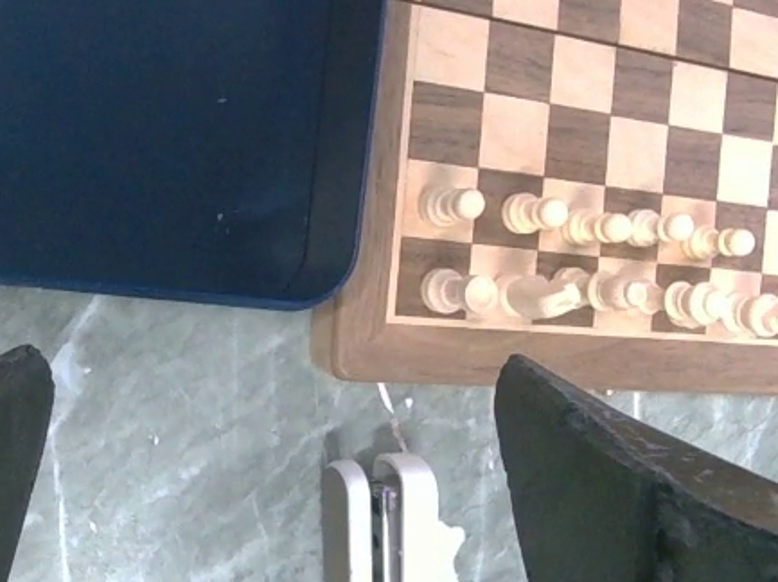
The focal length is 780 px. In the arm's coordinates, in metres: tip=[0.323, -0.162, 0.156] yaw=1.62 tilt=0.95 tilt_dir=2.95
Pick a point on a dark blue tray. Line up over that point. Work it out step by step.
Dark blue tray: pixel (47, 33)
Where the gripper would land: (156, 322)
Gap right in the image ≈ -0.041 m
Gap up in the image ≈ 0.102 m
Image right, in the arm's axes = (cos(yaw), sin(yaw)) = (cos(1.62), sin(1.62)) = (-0.049, 0.999)
Image up, in the arm's axes = (-sin(yaw), cos(yaw)) = (-0.999, -0.049)
Move = gap right × image right + gap up × image up = -0.041 × (-0.049, 0.999) + 0.102 × (-0.999, -0.049) = (-0.100, -0.046) m
Goal = tip + move = (0.323, -0.162) + (-0.100, -0.046) = (0.223, -0.208) m
Distance to move = √((-0.100)² + (-0.046)²) = 0.110 m
Lined up before the move (within 0.02 m)? 0.110 ≥ 0.02, so no
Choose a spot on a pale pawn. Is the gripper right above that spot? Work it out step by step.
Pale pawn: pixel (534, 212)
Where the gripper would land: (156, 322)
Gap right in the image ≈ 0.134 m
Gap up in the image ≈ 0.043 m
Image right, in the arm's axes = (cos(yaw), sin(yaw)) = (cos(1.62), sin(1.62)) = (-0.049, 0.999)
Image up, in the arm's axes = (-sin(yaw), cos(yaw)) = (-0.999, -0.049)
Move = gap right × image right + gap up × image up = 0.134 × (-0.049, 0.999) + 0.043 × (-0.999, -0.049) = (-0.050, 0.132) m
Goal = tip + move = (0.323, -0.162) + (-0.050, 0.132) = (0.273, -0.030) m
Distance to move = √((-0.050)² + 0.132²) = 0.141 m
Lined up (within 0.02 m)? 0.141 ≥ 0.02, so no
